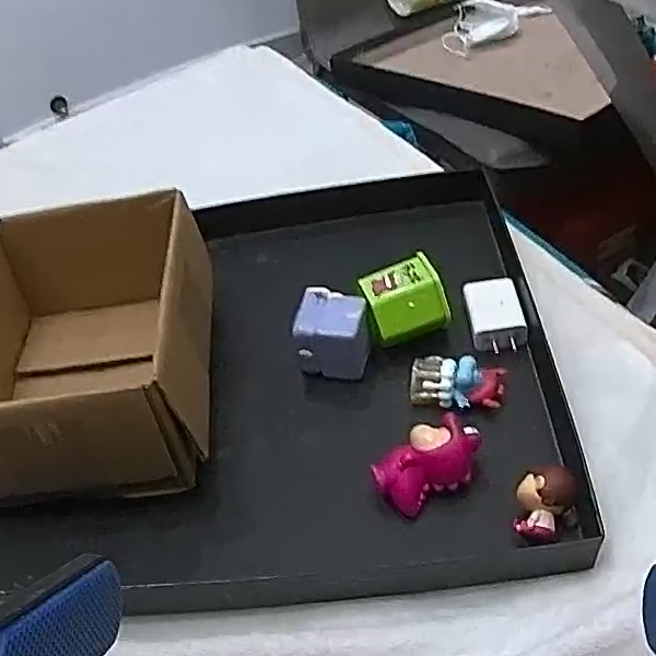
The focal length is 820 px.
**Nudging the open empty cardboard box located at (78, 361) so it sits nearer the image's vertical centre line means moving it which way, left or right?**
Right.

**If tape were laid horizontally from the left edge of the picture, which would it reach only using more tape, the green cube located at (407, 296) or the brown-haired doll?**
The brown-haired doll.

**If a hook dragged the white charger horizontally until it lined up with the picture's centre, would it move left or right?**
Left.

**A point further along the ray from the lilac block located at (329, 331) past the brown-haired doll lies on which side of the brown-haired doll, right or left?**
Right.

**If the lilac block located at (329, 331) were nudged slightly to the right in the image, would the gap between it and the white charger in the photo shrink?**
Yes.

